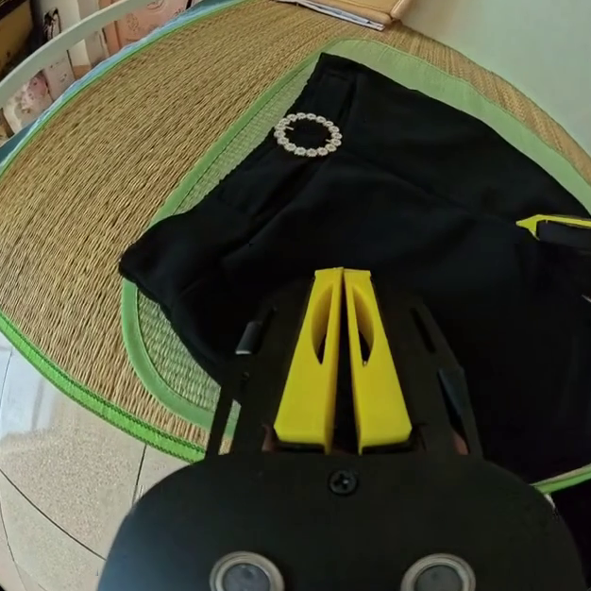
1. Work out how far the spot at (345, 75) is from the camera's viewpoint. Tell me briefly.
0.285 metres.
2. Measure the spot at (222, 80) to the spot at (536, 81), straight line. Answer in a sentence.
It comes to 0.941 metres.
3. What's the front-to-back distance from the spot at (180, 462) to the spot at (536, 81), relative to the camera? Answer in a sentence.
The spot at (536, 81) sits 0.257 metres further back.
4. Please tell me the depth of the spot at (451, 263) as seen from the camera. Tell me briefly.
Roughly 0.224 metres from the viewpoint.
